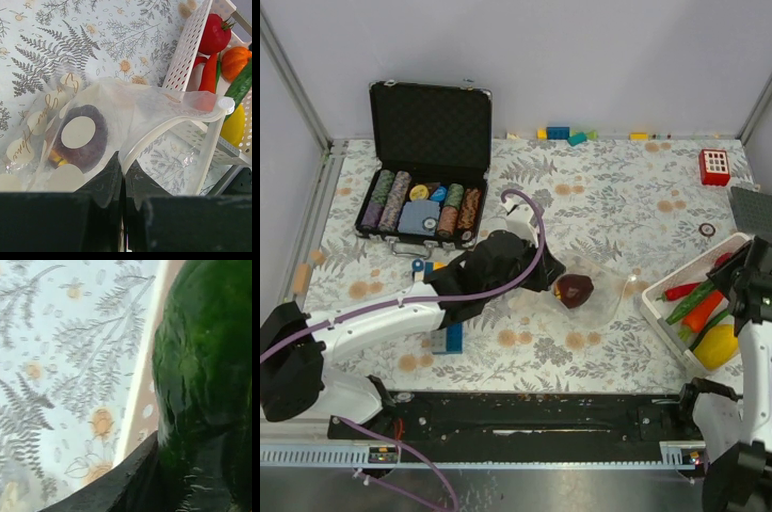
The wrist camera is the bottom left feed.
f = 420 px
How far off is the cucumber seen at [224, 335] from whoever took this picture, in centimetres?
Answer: 7.2 cm or so.
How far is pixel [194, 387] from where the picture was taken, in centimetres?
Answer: I'd estimate 8.3 cm.
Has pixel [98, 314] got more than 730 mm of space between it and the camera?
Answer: no
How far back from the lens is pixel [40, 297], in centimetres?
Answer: 37.2 cm from the camera.
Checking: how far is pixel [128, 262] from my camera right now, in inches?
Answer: Around 12.7 in.
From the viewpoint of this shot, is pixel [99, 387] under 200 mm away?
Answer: no
